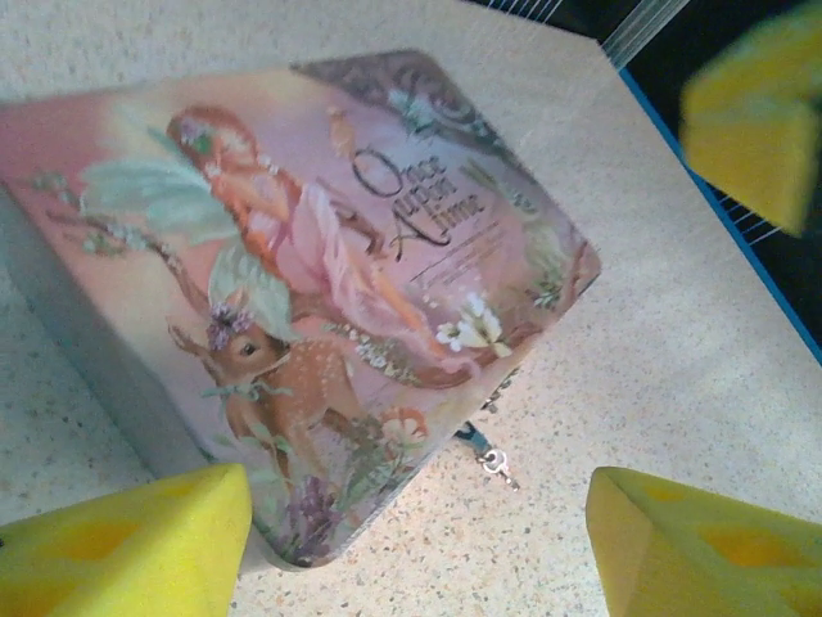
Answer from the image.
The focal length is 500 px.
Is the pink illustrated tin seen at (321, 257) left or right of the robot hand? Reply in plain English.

Left for the pink illustrated tin.

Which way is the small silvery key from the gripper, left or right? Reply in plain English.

That's right.

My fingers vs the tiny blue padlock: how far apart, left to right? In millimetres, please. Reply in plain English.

Best guess: 32 millimeters to the right.

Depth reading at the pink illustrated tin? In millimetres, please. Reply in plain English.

About 194 millimeters from the camera.

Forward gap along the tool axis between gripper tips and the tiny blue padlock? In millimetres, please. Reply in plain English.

About 161 millimeters along the axis.

